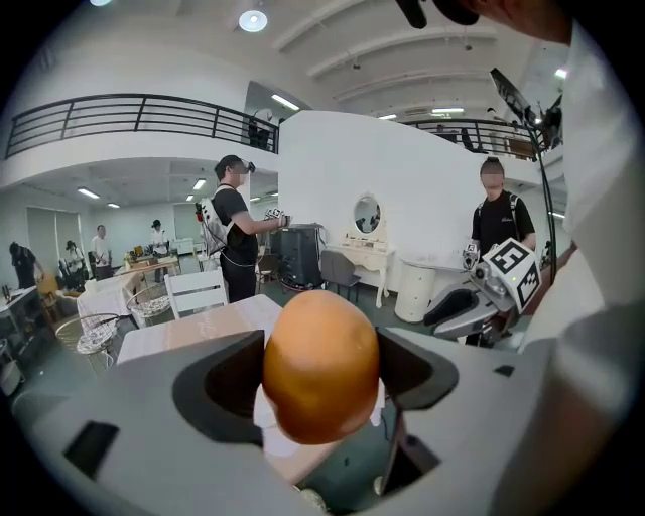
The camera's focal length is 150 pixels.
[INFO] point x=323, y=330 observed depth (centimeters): 6.9
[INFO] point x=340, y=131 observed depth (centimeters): 228.1
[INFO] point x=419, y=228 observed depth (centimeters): 189.8
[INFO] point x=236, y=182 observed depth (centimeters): 101.4
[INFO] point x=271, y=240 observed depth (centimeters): 274.2
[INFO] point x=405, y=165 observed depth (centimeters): 183.7
